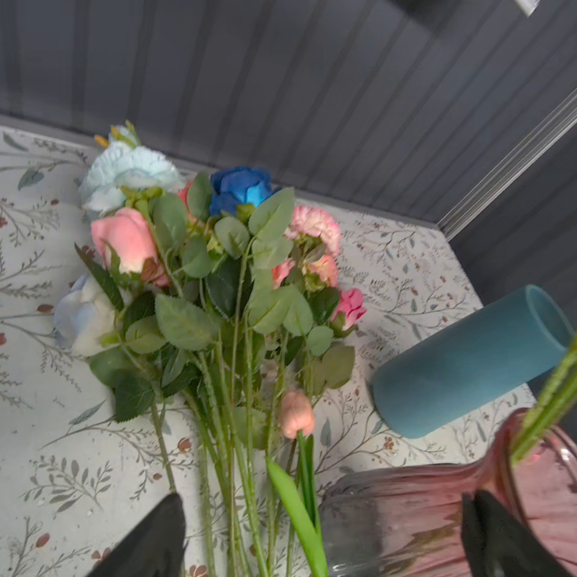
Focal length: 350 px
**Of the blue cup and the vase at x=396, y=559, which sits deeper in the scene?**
the blue cup

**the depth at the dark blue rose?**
0.313 metres

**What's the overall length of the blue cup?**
0.222 metres

